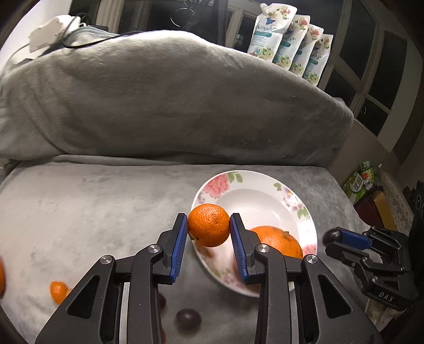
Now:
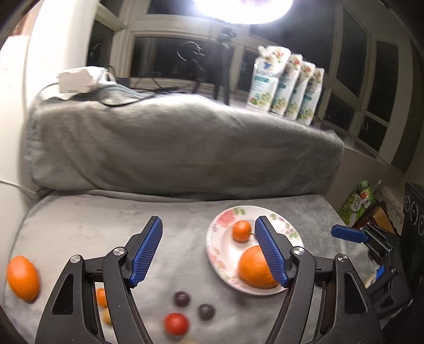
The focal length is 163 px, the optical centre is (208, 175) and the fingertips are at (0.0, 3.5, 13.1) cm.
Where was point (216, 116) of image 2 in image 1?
[208, 51]
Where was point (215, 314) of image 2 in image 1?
[202, 322]
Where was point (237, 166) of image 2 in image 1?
[232, 118]
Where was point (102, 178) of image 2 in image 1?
[67, 139]
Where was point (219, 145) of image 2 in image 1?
[210, 88]
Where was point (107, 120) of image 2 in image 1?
[69, 64]
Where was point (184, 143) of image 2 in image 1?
[163, 84]
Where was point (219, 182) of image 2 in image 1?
[208, 139]
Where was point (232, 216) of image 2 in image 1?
[225, 183]
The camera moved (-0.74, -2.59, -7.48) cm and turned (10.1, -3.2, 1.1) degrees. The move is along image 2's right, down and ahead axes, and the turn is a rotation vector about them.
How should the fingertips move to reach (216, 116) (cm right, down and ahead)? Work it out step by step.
Match in image 1: (208, 51)
Lens distortion: too large to triangulate
Depth by eye: about 26.2 cm
Right of the camera: about 1.4 cm
Down from the camera: about -10.1 cm
Offset = (right, down, depth) - fingertips = (1.4, -10.1, 26.2) - (0.0, 3.5, 13.1) = (1.4, -13.6, 13.1) cm
Between the fingers? no
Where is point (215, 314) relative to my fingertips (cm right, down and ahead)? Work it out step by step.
Match in image 1: (202, 322)
Lens distortion: large, but it mostly cancels out here
Without the rotation = (202, 322) rotated by (-10.1, 3.2, -1.1) degrees = (215, 385)
Shift in y = 385 - 314 = 71 px
Pixels from centre = 385 - 175 = 210 px
Depth = (focal length * move down - pixels from centre * move ahead) / shift = (163 * (-2.59) - 210 * (-7.48)) / 71 = (-422.17 - (-1570.8)) / 71 = 1148.63 / 71 = 16.2 cm
Right of the camera: about 1.0 cm
Down from the camera: about 18.9 cm
Offset = (right, down, depth) - fingertips = (1.0, 18.9, 16.2) - (0.0, 3.5, 13.1) = (1.0, 15.4, 3.1) cm
Between the fingers? no
